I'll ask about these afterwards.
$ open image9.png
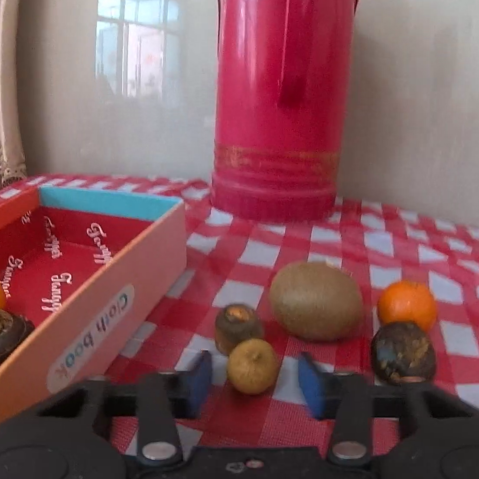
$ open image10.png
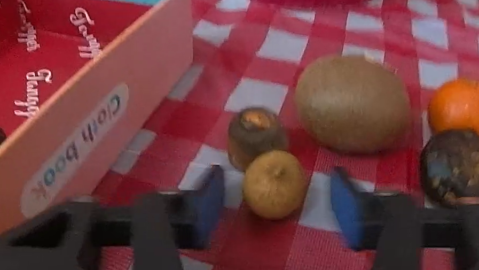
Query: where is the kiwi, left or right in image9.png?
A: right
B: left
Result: A
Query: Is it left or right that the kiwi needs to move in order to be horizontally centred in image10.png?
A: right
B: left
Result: B
